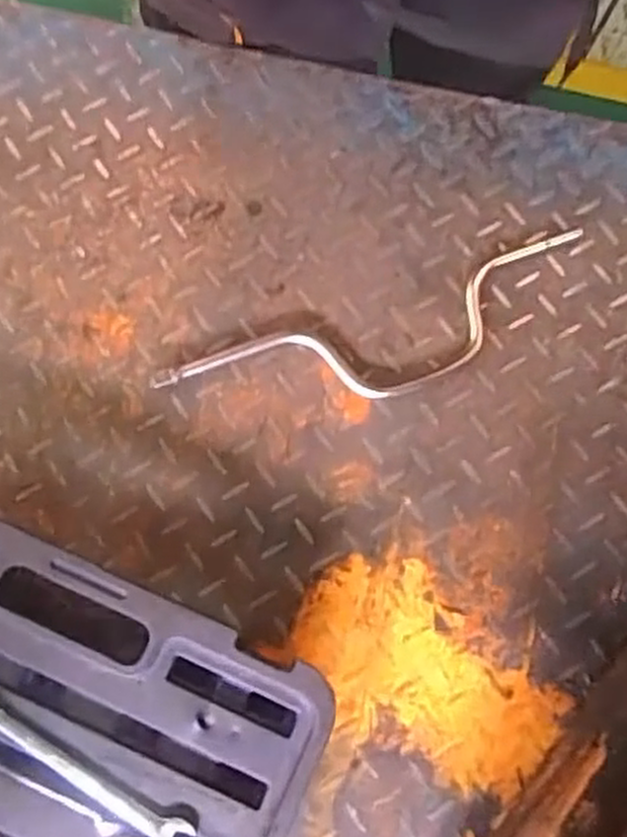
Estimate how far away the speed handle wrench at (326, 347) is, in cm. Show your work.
Edges: (151, 386), (582, 234)
Real size across the view ≈ 37.8 cm
Size in pixels = √((582 − 151)² + (386 − 234)²) = 457 px
Focal length ≈ 770 px
Distance from the camera = focal length × real size / size in pixels = 770 × 37.8 / 457 = 63.7 cm
